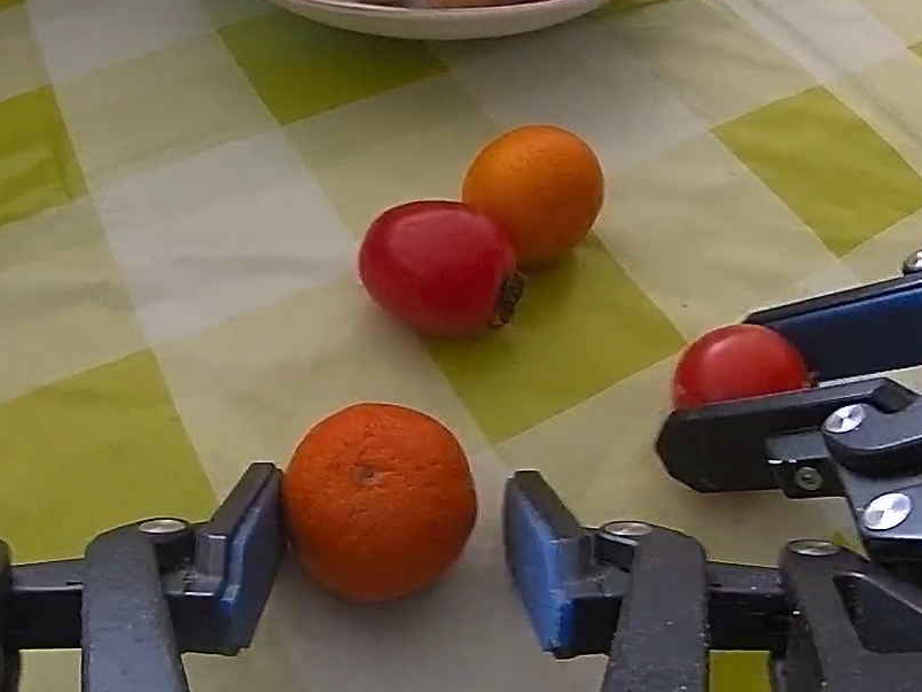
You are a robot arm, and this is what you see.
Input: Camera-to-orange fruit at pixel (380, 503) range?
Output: 13.4 cm
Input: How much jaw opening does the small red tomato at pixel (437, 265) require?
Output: 3.4 cm
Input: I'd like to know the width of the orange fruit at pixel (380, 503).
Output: 3.2 cm
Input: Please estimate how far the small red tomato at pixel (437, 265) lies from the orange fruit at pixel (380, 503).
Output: 6.1 cm
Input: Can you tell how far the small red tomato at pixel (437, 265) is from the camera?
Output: 18.0 cm
